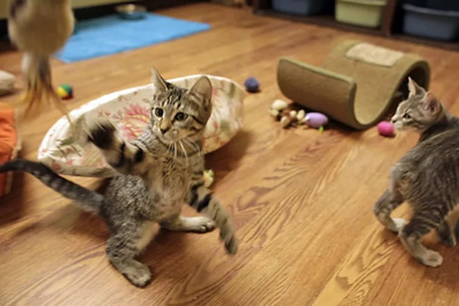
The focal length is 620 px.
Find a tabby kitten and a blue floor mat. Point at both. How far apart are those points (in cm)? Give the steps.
Tabby kitten: pixel (148, 177), depth ≈ 96.1 cm
Blue floor mat: pixel (123, 35), depth ≈ 198.6 cm
Gap across the image ≈ 46.6 cm
Depth gap = 198.6 − 96.1 = 102.5 cm
Total distance = √(gap across the image² + depth gap²) = √(46.6² + 102.5²) = 112.6 cm
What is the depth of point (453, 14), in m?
1.89
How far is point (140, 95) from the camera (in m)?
1.18
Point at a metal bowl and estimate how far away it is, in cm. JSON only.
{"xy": [131, 11], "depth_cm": 222.0}
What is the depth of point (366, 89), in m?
1.43
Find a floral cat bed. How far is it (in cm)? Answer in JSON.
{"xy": [134, 125], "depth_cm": 115.3}
